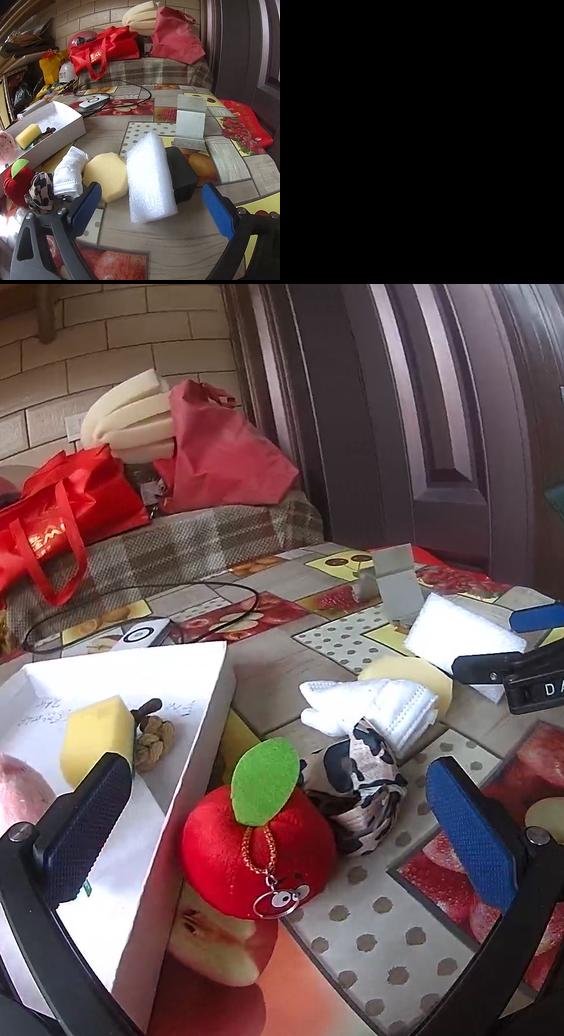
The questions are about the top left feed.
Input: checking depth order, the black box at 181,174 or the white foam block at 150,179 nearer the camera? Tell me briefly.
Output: The white foam block, it seems.
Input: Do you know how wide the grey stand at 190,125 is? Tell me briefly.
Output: 5.5 cm wide.
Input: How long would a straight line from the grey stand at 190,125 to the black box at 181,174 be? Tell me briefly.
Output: Somewhere around 13.0 cm.
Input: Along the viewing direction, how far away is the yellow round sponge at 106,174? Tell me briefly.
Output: Around 15.1 cm.
